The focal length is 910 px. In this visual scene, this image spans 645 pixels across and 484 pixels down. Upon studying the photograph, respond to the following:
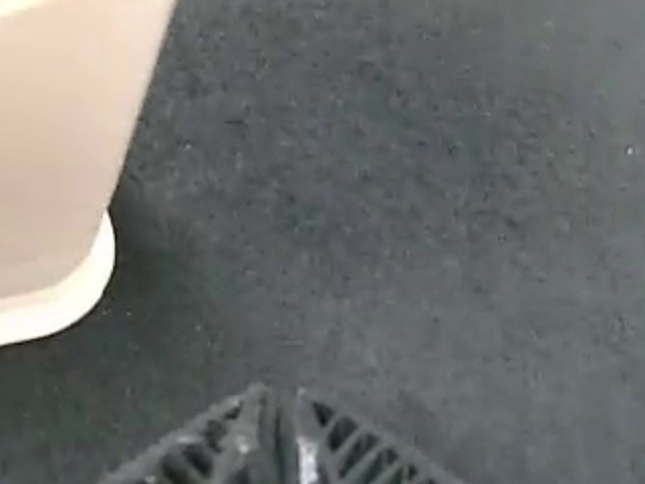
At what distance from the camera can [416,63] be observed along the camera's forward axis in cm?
20.9

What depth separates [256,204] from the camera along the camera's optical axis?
186mm

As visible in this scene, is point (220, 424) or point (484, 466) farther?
point (484, 466)

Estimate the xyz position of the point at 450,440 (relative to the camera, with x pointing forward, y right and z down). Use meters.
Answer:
(0.179, 0.025, 0.039)

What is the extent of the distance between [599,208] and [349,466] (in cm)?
11.8

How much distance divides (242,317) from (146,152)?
0.039 meters

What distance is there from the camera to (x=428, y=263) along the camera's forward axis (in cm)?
19.1

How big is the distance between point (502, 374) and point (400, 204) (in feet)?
0.136

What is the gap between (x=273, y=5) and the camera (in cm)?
20.6

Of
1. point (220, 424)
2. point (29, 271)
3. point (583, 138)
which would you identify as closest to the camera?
point (220, 424)

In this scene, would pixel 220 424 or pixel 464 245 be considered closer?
pixel 220 424

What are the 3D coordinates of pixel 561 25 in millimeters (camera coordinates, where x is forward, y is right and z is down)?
(226, 59, -54)

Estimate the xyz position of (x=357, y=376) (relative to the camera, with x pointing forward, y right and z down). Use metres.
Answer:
(0.179, 0.007, 0.026)

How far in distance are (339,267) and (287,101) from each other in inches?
1.51

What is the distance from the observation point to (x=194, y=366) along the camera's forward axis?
0.171 meters

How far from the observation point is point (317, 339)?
0.587 feet

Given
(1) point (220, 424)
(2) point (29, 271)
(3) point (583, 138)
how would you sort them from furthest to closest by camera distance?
(3) point (583, 138), (2) point (29, 271), (1) point (220, 424)

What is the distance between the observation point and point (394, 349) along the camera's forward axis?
183 mm

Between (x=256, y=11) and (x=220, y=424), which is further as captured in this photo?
(x=256, y=11)

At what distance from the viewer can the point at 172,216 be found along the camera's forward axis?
0.591ft

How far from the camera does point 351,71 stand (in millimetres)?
203

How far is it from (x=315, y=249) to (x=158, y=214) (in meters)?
0.032
